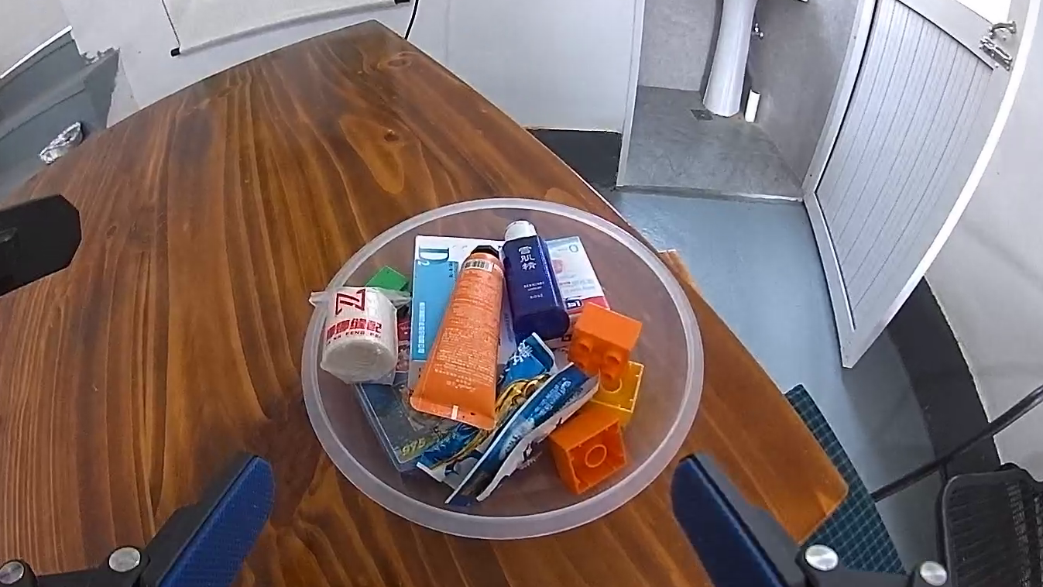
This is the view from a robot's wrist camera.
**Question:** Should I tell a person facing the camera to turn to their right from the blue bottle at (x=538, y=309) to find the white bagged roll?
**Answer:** Yes.

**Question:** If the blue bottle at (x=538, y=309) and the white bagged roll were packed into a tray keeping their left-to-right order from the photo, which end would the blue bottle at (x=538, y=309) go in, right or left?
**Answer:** Right.

